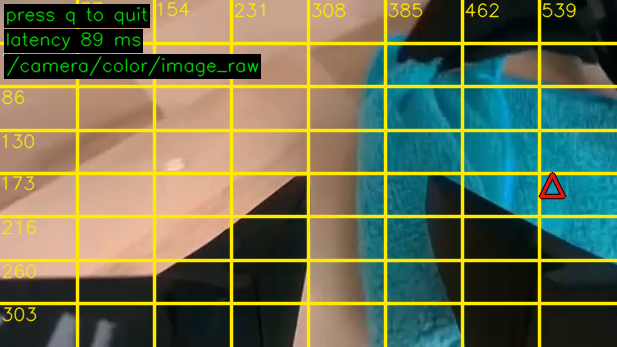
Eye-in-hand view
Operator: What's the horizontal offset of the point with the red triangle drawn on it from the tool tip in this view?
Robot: right 8.1 cm
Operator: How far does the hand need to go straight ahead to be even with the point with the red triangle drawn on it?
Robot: roughly 5.2 cm
